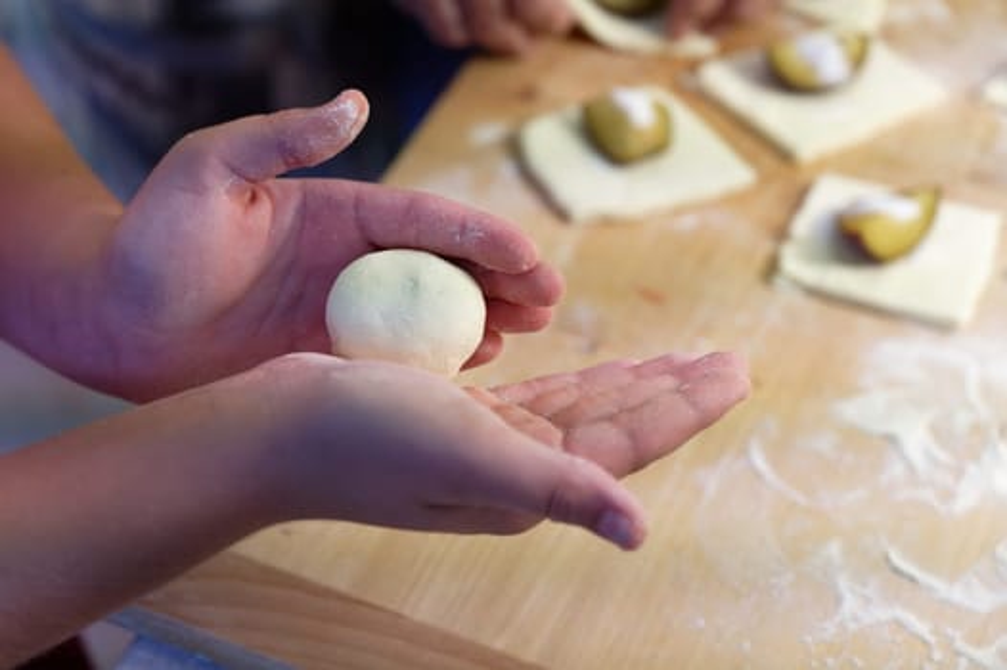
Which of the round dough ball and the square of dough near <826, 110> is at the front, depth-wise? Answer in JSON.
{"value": "round dough ball"}
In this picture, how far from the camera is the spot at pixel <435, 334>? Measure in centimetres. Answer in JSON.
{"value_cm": 52.1}
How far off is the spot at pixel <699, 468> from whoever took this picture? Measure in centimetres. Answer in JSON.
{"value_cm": 57.8}
